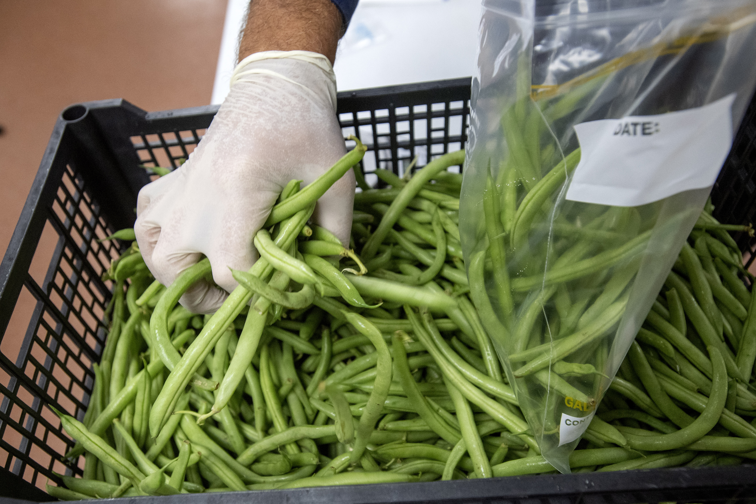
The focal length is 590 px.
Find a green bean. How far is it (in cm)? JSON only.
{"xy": [218, 327], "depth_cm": 27.9}
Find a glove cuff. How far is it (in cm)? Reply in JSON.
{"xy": [285, 55], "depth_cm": 35.6}
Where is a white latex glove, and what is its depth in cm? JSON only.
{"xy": [246, 173], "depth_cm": 30.3}
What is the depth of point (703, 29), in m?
0.20
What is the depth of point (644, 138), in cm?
20.7
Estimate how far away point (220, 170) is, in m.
0.31
